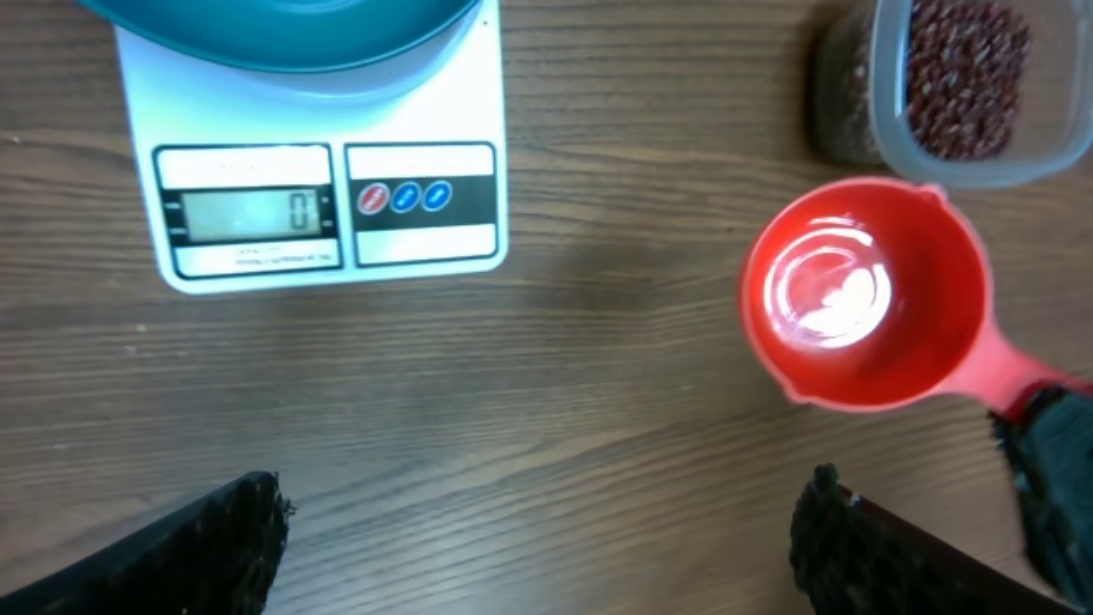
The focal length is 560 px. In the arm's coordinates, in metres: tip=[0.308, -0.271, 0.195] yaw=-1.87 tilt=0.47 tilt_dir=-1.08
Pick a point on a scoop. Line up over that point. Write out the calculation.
Scoop: at (866, 282)
Going straight down, the gripper lands at: (412, 326)
Error right in the picture ≈ 0.118 m
Error up in the picture ≈ 0.033 m
Picture right, in the arm's axes = (cos(yaw), sin(yaw)) = (cos(-1.87), sin(-1.87)) = (-0.295, -0.956)
Picture up, in the arm's axes = (-sin(yaw), cos(yaw)) = (0.956, -0.295)
Move = error right × picture right + error up × picture up = 0.118 × (-0.295, -0.956) + 0.033 × (0.956, -0.295) = (-0.003, -0.123) m
Goal = tip + move = (0.308, -0.271) + (-0.003, -0.123) = (0.305, -0.394) m
Distance to move = √((-0.003)² + (-0.123)²) = 0.123 m
Lined up already (within 0.02 m)? 0.123 ≥ 0.02, so no
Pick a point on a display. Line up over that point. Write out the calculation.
Display: at (229, 214)
Going straight down, the gripper lands at: (412, 326)
Error right in the picture ≈ -0.077 m
Error up in the picture ≈ 0.055 m
Picture right, in the arm's axes = (cos(yaw), sin(yaw)) = (cos(-1.87), sin(-1.87)) = (-0.295, -0.956)
Picture up, in the arm's axes = (-sin(yaw), cos(yaw)) = (0.956, -0.295)
Move = error right × picture right + error up × picture up = -0.077 × (-0.295, -0.956) + 0.055 × (0.956, -0.295) = (0.075, 0.057) m
Goal = tip + move = (0.308, -0.271) + (0.075, 0.057) = (0.383, -0.214) m
Distance to move = √(0.075² + 0.057²) = 0.094 m
Lined up already (within 0.02 m)? 0.094 ≥ 0.02, so no
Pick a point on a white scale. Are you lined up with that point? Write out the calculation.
White scale: at (325, 178)
Going straight down, the gripper lands at: (412, 326)
Error right in the picture ≈ -0.039 m
Error up in the picture ≈ 0.071 m
Picture right, in the arm's axes = (cos(yaw), sin(yaw)) = (cos(-1.87), sin(-1.87)) = (-0.295, -0.956)
Picture up, in the arm's axes = (-sin(yaw), cos(yaw)) = (0.956, -0.295)
Move = error right × picture right + error up × picture up = -0.039 × (-0.295, -0.956) + 0.071 × (0.956, -0.295) = (0.079, 0.016) m
Goal = tip + move = (0.308, -0.271) + (0.079, 0.016) = (0.387, -0.255) m
Distance to move = √(0.079² + 0.016²) = 0.081 m
Lined up (within 0.02 m)? 0.081 ≥ 0.02, so no
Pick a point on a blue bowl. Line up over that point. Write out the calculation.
Blue bowl: at (257, 35)
Going straight down, the gripper lands at: (412, 326)
Error right in the picture ≈ -0.059 m
Error up in the picture ≈ 0.120 m
Picture right, in the arm's axes = (cos(yaw), sin(yaw)) = (cos(-1.87), sin(-1.87)) = (-0.295, -0.956)
Picture up, in the arm's axes = (-sin(yaw), cos(yaw)) = (0.956, -0.295)
Move = error right × picture right + error up × picture up = -0.059 × (-0.295, -0.956) + 0.120 × (0.956, -0.295) = (0.132, 0.021) m
Goal = tip + move = (0.308, -0.271) + (0.132, 0.021) = (0.440, -0.250) m
Distance to move = √(0.132² + 0.021²) = 0.134 m
Lined up already (within 0.02 m)? 0.134 ≥ 0.02, so no
